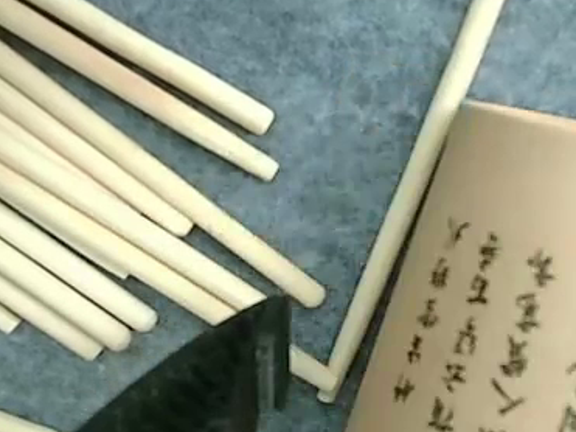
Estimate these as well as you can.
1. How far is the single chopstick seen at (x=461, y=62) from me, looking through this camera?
roughly 5.1in
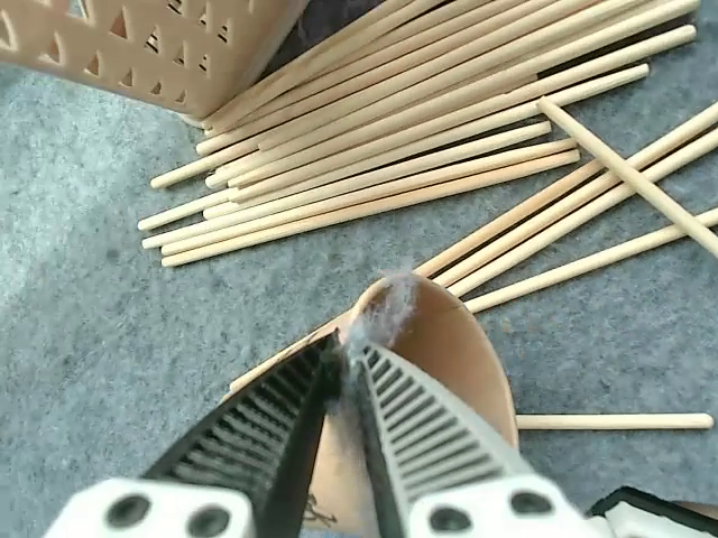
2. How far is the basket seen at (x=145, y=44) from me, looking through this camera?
roughly 6.7in
